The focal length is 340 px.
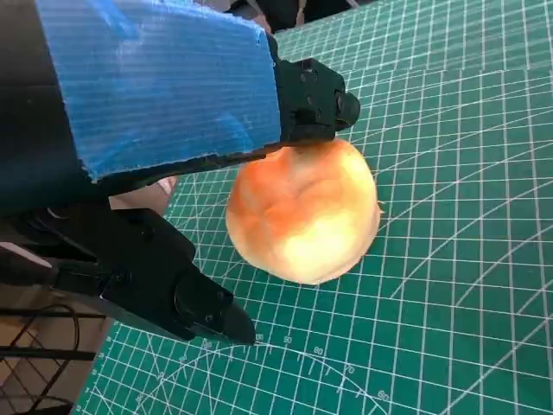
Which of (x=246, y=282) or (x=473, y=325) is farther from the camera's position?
(x=246, y=282)

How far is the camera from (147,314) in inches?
3.18

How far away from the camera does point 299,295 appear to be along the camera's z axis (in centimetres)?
16.9

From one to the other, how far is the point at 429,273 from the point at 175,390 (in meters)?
0.138

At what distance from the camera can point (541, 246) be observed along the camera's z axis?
0.130 metres

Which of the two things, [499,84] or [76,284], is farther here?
[499,84]

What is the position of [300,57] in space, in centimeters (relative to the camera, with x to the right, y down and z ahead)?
(2.1, -12.7, 28.1)

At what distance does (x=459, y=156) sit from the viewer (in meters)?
0.167

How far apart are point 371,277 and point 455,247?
0.038 meters

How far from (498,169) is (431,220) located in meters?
0.039

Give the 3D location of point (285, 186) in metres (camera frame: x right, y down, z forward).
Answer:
(0.004, -0.010, 0.143)

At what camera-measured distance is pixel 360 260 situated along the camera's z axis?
0.534 feet

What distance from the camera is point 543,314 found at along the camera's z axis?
4.68 inches

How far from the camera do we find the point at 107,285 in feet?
0.242

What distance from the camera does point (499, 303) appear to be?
127mm

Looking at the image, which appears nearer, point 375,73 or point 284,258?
point 284,258

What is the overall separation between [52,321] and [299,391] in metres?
1.505

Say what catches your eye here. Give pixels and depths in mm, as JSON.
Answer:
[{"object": "round bread roll", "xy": [303, 211], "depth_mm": 137}]
